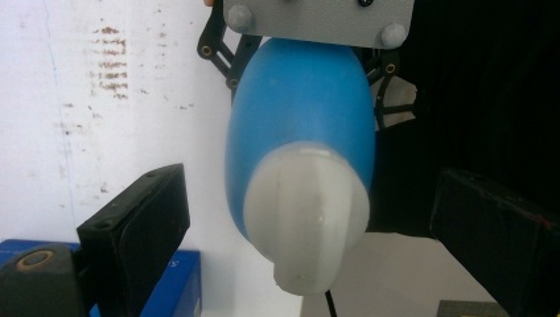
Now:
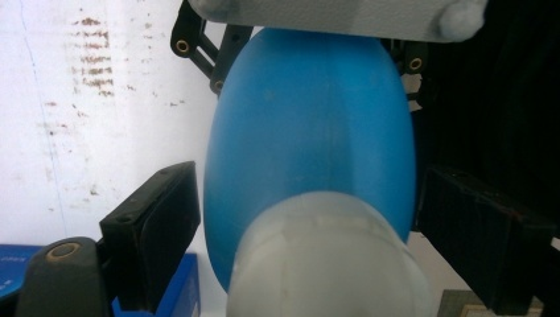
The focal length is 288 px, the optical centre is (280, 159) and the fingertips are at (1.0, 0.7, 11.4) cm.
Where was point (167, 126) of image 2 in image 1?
[176, 128]
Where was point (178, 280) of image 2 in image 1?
[181, 276]
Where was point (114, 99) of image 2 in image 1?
[127, 102]
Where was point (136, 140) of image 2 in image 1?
[146, 141]
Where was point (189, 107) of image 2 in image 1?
[197, 111]
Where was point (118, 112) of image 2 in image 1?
[130, 114]
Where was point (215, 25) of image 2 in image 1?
[233, 35]
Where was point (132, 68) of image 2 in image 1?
[146, 73]
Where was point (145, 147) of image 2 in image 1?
[155, 147]
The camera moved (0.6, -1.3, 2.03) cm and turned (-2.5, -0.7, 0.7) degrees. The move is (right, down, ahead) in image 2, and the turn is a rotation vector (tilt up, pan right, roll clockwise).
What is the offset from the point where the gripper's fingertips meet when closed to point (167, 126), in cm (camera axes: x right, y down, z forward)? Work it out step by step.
In image 1: (176, 128)
Lens distortion: small
Without the rotation = (176, 128) rotated by (2.5, 0.7, -0.7) degrees = (179, 117)
Disparity in x = 179 − 167 = 12 px
Pixels from centre = 179 − 280 = -101 px
Depth = (focal length × move right − pixels from centre × move ahead) / disparity = (288 × 0.6 − (-101) × 2.03) / 12 = (172.8 − (-205.03)) / 12 = 377.83 / 12 = 31.5 cm
Right of the camera = (x − centre x) × depth / focal length = (167 − 280) × 31.5 / 288 = -12.4 cm
Down from the camera = (y − centre y) × depth / focal length = (126 − 159) × 31.5 / 288 = -3.6 cm
Offset = (right, down, depth) − fingertips = (-12.4, -3.6, 31.5) − (1.0, 0.7, 11.4) = (-13.4, -4.3, 20.1) cm
Between the fingers? no
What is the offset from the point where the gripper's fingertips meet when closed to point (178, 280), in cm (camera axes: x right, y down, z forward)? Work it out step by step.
In image 1: (181, 276)
Lens distortion: small
Without the rotation = (181, 276) rotated by (2.5, 0.7, -0.7) degrees = (188, 262)
Disparity in y = 262 − 280 = -18 px
Pixels from centre = 262 − 159 = 103 px
Depth = (focal length × move down − pixels from centre × move ahead) / disparity = (288 × (-1.3) − 103 × 2.03) / (-18) = (-374.4 − 209.09) / (-18) = -583.49 / (-18) = 32.4 cm
Right of the camera ≈ -11.5 cm
Down from the camera ≈ 13.8 cm
Offset = (right, down, depth) − fingertips = (-11.5, 13.8, 32.4) − (1.0, 0.7, 11.4) = (-12.5, 13.1, 21.0) cm
Between the fingers? no
